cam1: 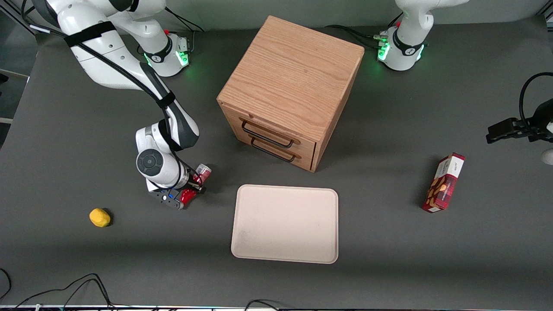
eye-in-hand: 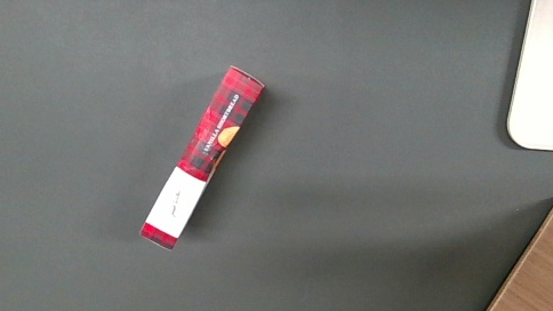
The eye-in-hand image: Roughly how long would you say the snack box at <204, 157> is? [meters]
0.21
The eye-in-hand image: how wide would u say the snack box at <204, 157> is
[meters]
0.04
